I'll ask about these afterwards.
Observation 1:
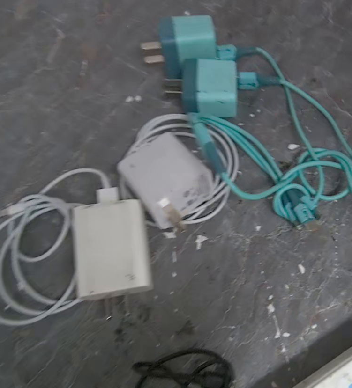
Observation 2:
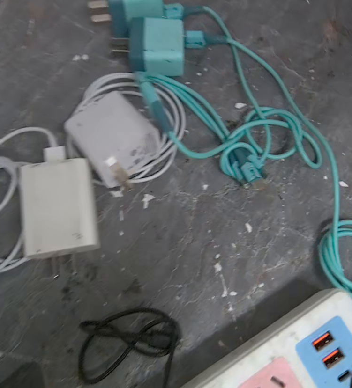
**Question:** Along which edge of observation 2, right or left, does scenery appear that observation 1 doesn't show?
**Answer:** Right

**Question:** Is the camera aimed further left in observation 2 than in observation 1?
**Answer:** No

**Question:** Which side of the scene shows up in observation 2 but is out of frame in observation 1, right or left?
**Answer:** Right

